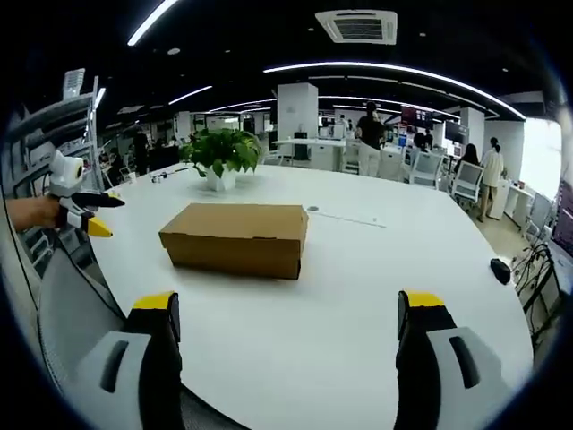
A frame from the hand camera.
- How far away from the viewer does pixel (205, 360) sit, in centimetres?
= 18.7
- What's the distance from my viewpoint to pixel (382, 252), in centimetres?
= 41.1
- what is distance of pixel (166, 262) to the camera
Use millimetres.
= 378
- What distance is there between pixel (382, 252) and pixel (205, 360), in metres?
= 0.430
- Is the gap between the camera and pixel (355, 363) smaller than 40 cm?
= Yes
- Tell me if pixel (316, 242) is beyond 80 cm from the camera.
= No
